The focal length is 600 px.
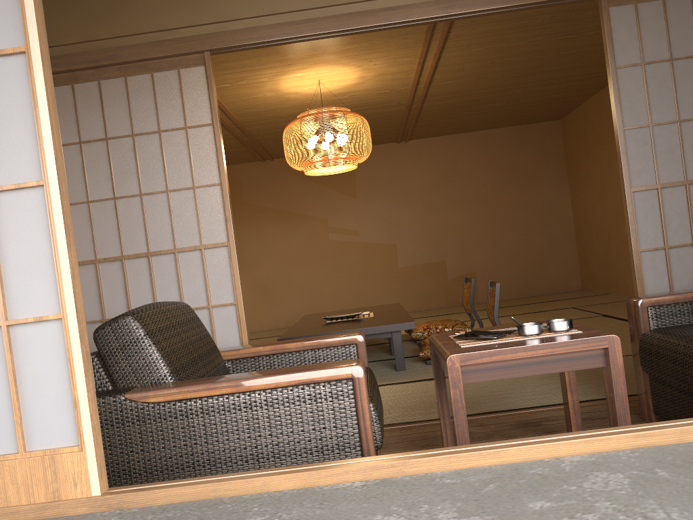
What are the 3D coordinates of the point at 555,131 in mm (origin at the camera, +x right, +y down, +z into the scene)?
(3035, -2049, 8724)

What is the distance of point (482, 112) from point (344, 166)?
2.73 metres

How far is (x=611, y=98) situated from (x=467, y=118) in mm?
5058

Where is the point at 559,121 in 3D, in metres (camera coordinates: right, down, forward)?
(3.09, -2.19, 8.72)

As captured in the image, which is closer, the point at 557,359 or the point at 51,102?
the point at 51,102

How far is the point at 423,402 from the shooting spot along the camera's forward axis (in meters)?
3.36

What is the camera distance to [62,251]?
1267 mm

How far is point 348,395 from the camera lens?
175cm

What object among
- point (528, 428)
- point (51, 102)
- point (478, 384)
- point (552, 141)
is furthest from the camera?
point (552, 141)

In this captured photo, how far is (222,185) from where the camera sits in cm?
293

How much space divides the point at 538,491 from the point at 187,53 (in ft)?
8.52

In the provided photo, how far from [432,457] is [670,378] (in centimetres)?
139

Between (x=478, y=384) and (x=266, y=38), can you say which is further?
(x=478, y=384)

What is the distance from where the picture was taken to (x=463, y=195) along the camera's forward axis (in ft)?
28.8

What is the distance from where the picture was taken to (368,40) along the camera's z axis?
181 inches

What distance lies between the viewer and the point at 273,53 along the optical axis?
4.60 m

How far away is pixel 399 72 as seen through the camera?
550 cm

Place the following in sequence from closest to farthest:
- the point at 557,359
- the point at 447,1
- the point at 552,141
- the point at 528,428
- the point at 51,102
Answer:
the point at 51,102 → the point at 557,359 → the point at 528,428 → the point at 447,1 → the point at 552,141

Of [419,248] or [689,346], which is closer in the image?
[689,346]

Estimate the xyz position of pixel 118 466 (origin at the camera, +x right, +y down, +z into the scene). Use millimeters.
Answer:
(-677, 578, 1780)

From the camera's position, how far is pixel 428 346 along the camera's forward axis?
14.7ft

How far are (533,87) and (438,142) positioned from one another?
2232mm

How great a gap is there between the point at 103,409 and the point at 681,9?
3827mm
